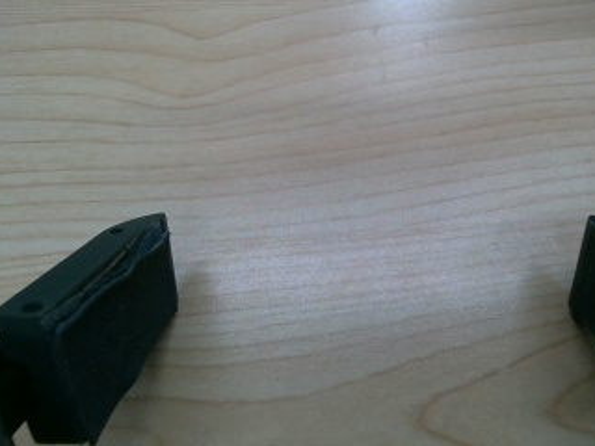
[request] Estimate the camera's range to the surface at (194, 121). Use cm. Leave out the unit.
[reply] 15.9
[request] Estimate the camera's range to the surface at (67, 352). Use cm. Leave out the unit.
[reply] 6.5
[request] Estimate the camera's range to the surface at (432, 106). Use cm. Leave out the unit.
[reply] 15.2
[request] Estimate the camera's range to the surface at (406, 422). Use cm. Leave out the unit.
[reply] 11.2
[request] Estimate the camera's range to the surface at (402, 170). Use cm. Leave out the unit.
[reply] 14.2
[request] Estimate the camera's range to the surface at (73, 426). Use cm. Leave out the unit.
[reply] 6.8
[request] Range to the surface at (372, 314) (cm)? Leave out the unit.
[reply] 12.4
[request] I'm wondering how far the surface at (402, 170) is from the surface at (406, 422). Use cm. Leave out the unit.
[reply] 8.2
